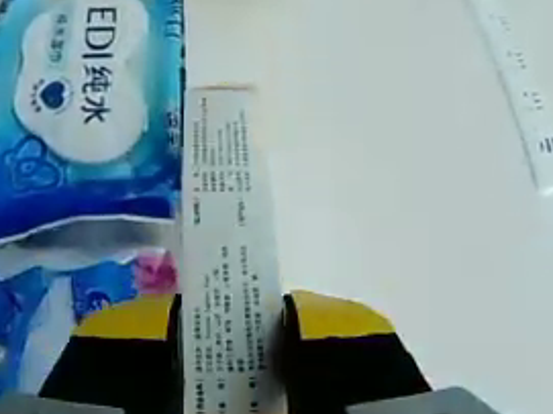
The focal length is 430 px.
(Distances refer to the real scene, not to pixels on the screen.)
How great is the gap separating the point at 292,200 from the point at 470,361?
166 mm

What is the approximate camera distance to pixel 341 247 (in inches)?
10.11

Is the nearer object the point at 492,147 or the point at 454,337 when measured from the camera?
the point at 454,337

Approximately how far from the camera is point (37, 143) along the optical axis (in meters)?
0.19

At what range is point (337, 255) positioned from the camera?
255mm

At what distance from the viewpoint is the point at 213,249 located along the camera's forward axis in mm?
122

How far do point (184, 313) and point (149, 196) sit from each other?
0.319 ft

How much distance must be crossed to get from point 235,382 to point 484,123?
0.29 meters

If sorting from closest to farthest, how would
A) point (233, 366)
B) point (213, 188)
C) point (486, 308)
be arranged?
point (233, 366), point (213, 188), point (486, 308)

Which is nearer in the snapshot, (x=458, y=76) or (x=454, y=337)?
(x=454, y=337)

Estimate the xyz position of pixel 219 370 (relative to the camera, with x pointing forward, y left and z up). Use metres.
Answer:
(0.106, 0.014, -0.043)

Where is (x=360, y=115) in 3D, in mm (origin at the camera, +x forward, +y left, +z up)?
(282, -57, 60)

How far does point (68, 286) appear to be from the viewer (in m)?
0.17

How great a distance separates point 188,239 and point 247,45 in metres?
0.19

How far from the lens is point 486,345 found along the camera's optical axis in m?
0.27

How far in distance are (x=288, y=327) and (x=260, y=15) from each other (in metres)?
0.24

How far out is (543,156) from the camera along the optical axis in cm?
31.8

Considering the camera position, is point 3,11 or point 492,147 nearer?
point 3,11

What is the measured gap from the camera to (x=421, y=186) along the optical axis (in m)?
0.28

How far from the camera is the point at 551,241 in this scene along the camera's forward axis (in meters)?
0.30

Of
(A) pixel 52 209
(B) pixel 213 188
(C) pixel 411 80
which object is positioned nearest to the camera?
(B) pixel 213 188

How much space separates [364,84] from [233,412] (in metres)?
0.24

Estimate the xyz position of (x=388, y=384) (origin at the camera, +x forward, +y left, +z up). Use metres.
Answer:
(0.079, -0.022, -0.036)
